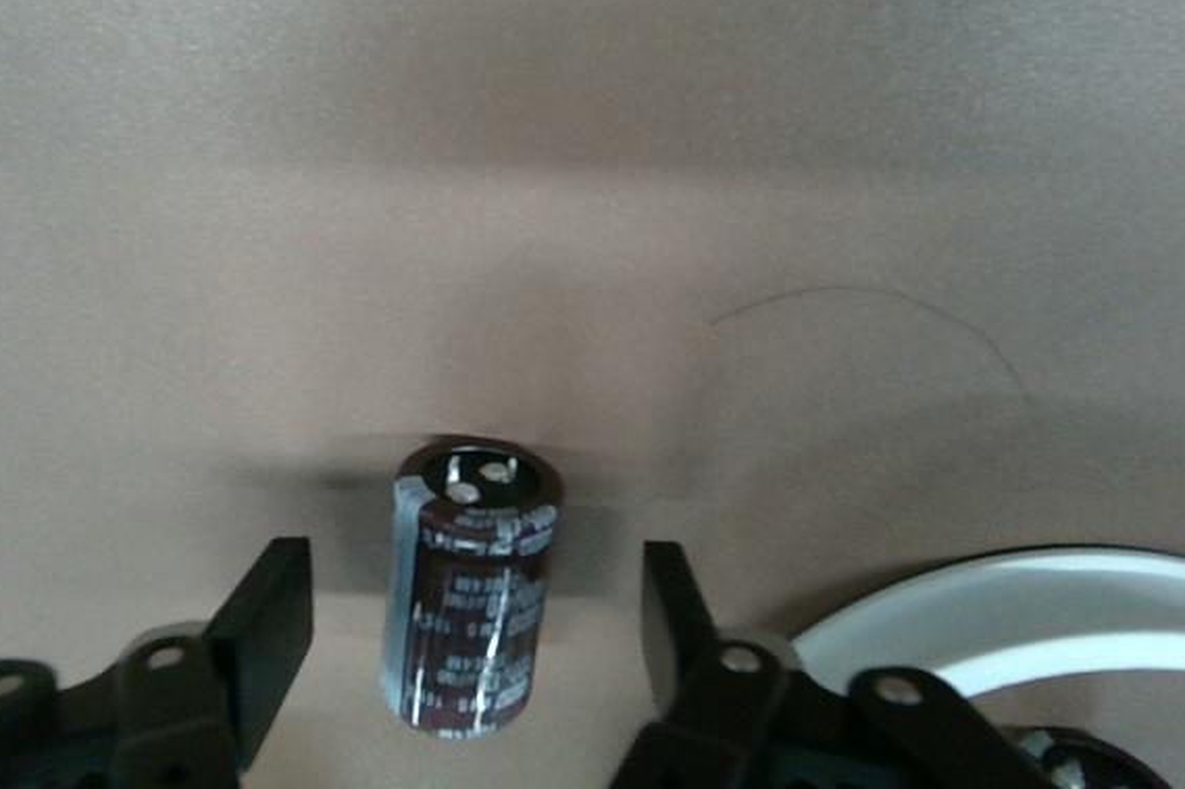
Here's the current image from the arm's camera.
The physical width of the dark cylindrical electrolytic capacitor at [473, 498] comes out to 2.6cm.
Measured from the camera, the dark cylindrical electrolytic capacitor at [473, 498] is 14.0cm away.
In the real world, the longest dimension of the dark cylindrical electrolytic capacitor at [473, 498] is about 5.3cm.
